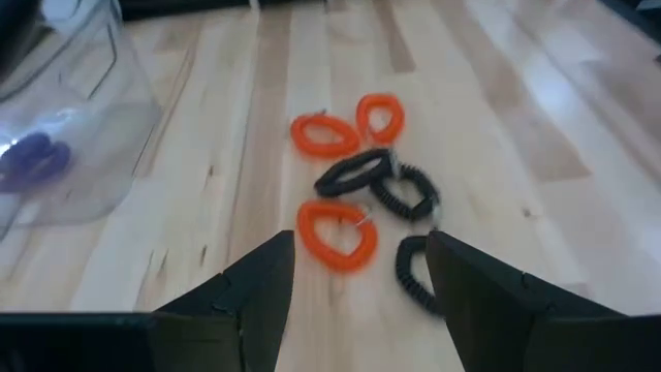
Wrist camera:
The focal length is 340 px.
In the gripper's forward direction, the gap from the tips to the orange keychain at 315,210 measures 12.0 centimeters.
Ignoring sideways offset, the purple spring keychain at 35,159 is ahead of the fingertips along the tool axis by 18.6 centimeters.
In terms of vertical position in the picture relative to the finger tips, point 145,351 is further down.
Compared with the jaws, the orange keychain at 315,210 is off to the left.
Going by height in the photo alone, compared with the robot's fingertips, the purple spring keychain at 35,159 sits higher.
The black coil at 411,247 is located 10.8 centimeters from the end effector's fingertips.
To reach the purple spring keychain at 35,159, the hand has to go left.
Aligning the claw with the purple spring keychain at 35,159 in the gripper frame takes 27.3 centimeters left and 2.0 centimeters down.
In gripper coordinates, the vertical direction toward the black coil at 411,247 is down.
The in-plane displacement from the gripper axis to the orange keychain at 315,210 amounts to 2.3 centimeters left and 3.9 centimeters down.
